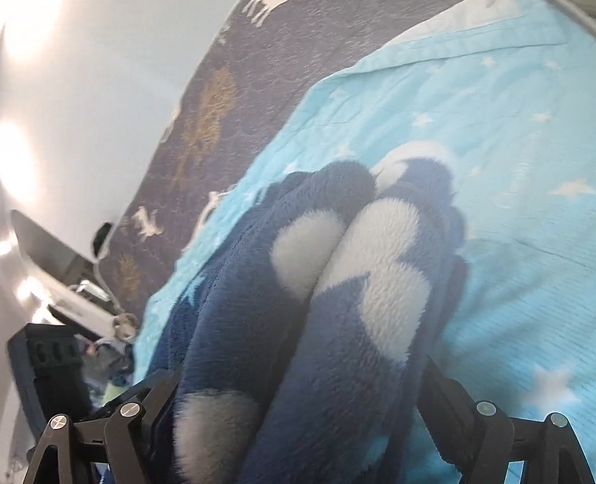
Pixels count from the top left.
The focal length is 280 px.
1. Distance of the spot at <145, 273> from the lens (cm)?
Close to 108.2 cm.
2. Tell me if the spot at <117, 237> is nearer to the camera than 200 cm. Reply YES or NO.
YES
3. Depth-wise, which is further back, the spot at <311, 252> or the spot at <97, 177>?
Looks like the spot at <97, 177>.
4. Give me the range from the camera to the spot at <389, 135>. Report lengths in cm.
Around 31.8 cm.
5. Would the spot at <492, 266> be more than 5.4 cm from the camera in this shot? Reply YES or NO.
YES
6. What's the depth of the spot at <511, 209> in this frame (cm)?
Estimated at 12.1 cm.
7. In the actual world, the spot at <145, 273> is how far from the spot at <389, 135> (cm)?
Estimated: 110.4 cm.
